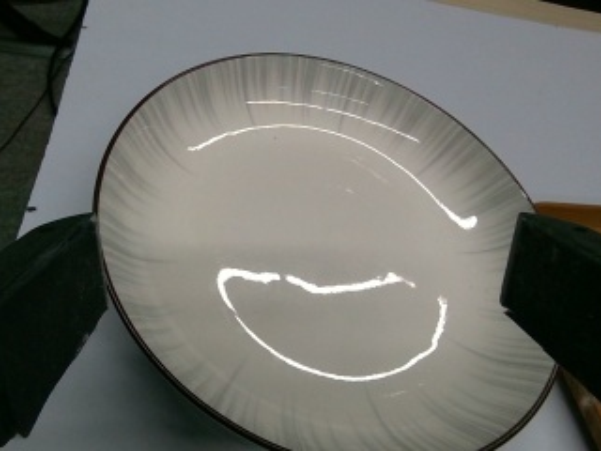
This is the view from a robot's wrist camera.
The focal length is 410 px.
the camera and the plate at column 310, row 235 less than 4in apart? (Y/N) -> N
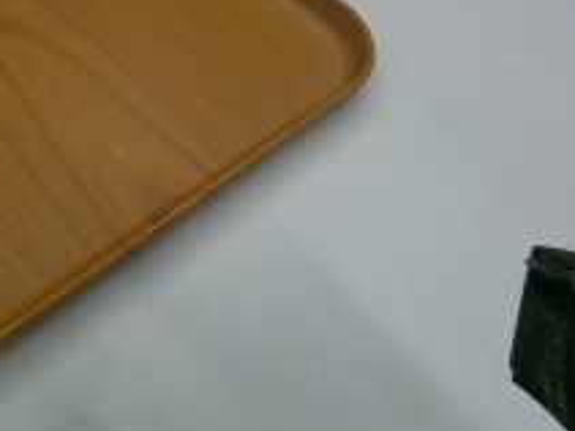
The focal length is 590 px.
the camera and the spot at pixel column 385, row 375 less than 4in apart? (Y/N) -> N
